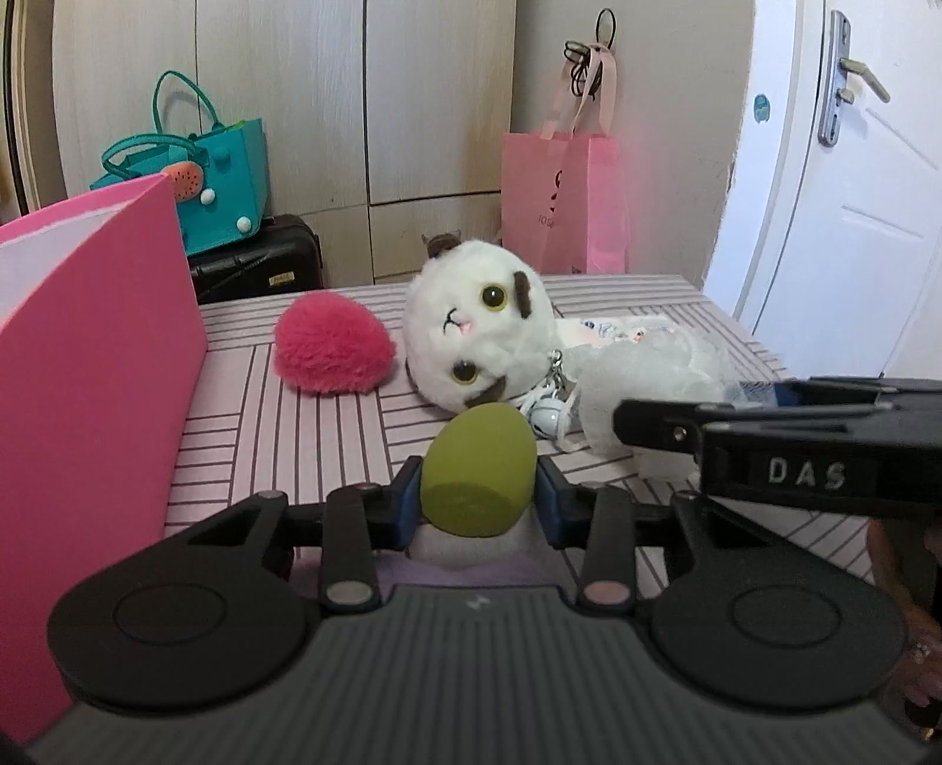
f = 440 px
Determine if the pink box at <103, 336> sits right or left of the red fluffy ball in the picture.
A) left B) right
A)
How should the green egg-shaped makeup sponge at <478, 468> be displaced, using the camera's left/right, up/down and forward/back directions, so that it sits where the pink box at <103, 336> is?
A) 0.13 m to the left, 0.04 m up, 0.02 m back B) 0.13 m to the right, 0.04 m up, 0.02 m back C) 0.13 m to the left, 0.04 m down, 0.02 m back D) 0.13 m to the right, 0.04 m down, 0.02 m back
A)
For the pink paper bag at <564, 216> to reach the location of the red fluffy ball at <331, 346>, what distances along the camera's left/right, up/down and forward/back are needed?
A) 0.21 m to the right, 0.24 m down, 0.49 m back B) 0.21 m to the right, 0.24 m up, 0.49 m back C) 0.21 m to the left, 0.24 m up, 0.49 m back D) 0.21 m to the left, 0.24 m down, 0.49 m back
D)
Relative to the white plush dog at <478, 325>, where is the red fluffy ball at <331, 346> along the camera's left/right, up/down and forward/back axes?
A) 0.07 m to the left, 0.01 m down, 0.03 m forward B) 0.07 m to the right, 0.01 m down, 0.03 m forward
A)
Does the green egg-shaped makeup sponge have a width smaller than 0.02 m?
A) Yes B) No
B)
